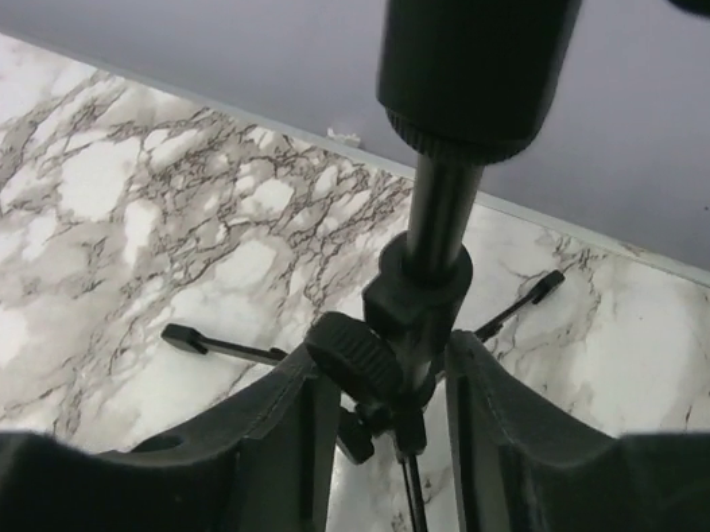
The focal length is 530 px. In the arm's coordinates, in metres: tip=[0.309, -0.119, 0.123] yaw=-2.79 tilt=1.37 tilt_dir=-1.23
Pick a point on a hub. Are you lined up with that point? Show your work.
Hub: pixel (385, 334)
Going straight down, the gripper lands at: (394, 346)
Gap right in the picture ≈ -0.002 m
Gap up in the picture ≈ -0.006 m (measured in the arm's xy plane; from this camera angle, the point appears above the landing spot)
Picture right, in the arm's axes = (cos(yaw), sin(yaw)) = (cos(-2.79), sin(-2.79)) = (-0.939, -0.344)
Picture up, in the arm's axes = (-sin(yaw), cos(yaw)) = (0.344, -0.939)
Move = gap right · picture right + gap up · picture up = -0.002 · (-0.939, -0.344) + (-0.006) · (0.344, -0.939) = (0.000, 0.006) m
Goal = tip + move = (0.309, -0.119) + (0.000, 0.006) = (0.309, -0.113) m
Distance to move = √(0.000² + 0.006²) = 0.006 m
Lined up (within 0.02 m)? 0.006 < 0.02, so yes
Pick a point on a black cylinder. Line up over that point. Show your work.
Black cylinder: pixel (478, 45)
Going straight down, the gripper lands at: (394, 346)
Gap right in the picture ≈ 0.011 m
Gap up in the picture ≈ 0.013 m
Picture right, in the arm's axes = (cos(yaw), sin(yaw)) = (cos(-2.79), sin(-2.79)) = (-0.939, -0.344)
Picture up, in the arm's axes = (-sin(yaw), cos(yaw)) = (0.344, -0.939)
Move = gap right · picture right + gap up · picture up = 0.011 · (-0.939, -0.344) + 0.013 · (0.344, -0.939) = (-0.006, -0.016) m
Goal = tip + move = (0.309, -0.119) + (-0.006, -0.016) = (0.303, -0.135) m
Distance to move = √((-0.006)² + (-0.016)²) = 0.017 m
Already lined up (within 0.02 m)? 0.017 < 0.02, so yes
